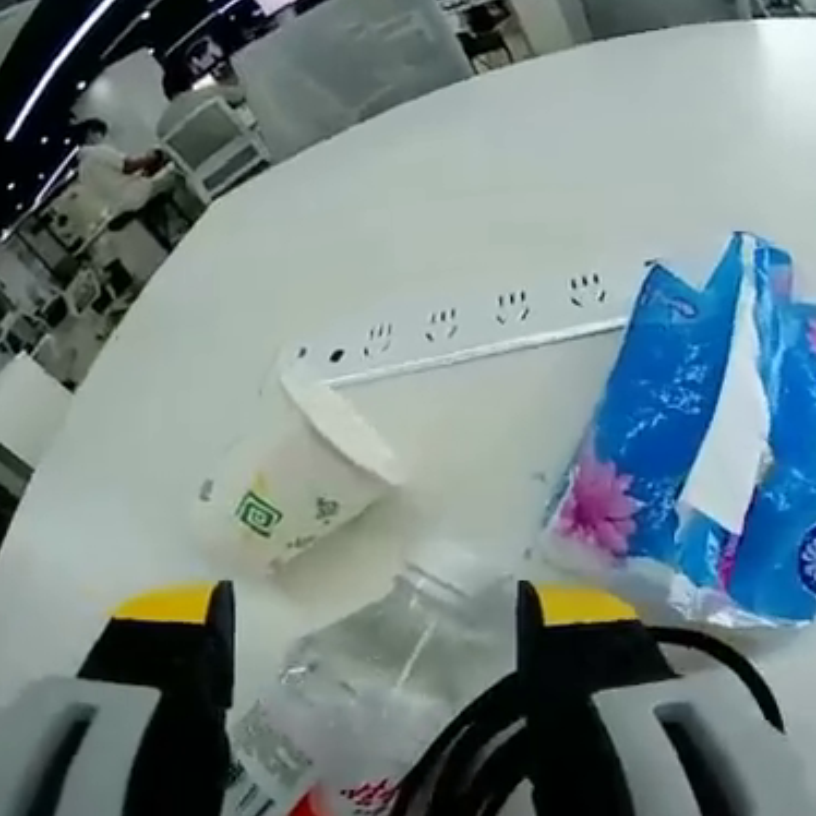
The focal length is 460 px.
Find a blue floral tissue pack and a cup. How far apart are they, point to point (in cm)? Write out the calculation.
Blue floral tissue pack: pixel (753, 361), depth: about 10.2 cm
Cup: pixel (308, 470), depth: about 17.4 cm
Gap across the image: about 14.3 cm
Depth gap = 17.4 - 10.2 = 7.2 cm
Total distance = sqrt(gap across the image^2 + depth gap^2) = sqrt(14.3^2 + 7.2^2) = 16.0 cm
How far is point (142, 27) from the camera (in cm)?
366.9
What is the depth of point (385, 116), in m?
0.708
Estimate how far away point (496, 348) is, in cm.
24.1
